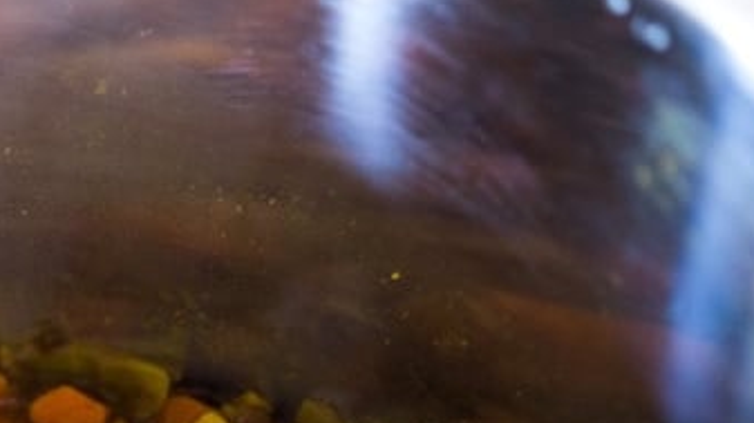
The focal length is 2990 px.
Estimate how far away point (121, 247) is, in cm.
52.5
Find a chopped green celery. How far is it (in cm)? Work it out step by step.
Location: (106, 377)
Edges: (30, 356), (168, 395)
Span in pixels = √((168 - 30)² + (395 - 356)²) = 143 px
Actual span ≈ 2.6 cm
Distance = focal length × actual span / span in pixels = 2990 × 2.6 / 143 = 54.4 cm
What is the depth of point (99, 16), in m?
0.495
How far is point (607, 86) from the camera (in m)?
0.463
